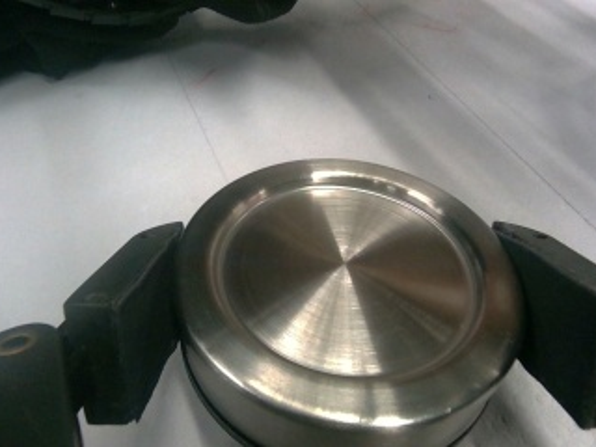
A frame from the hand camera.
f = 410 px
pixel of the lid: (347,298)
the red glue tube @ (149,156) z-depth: not in view
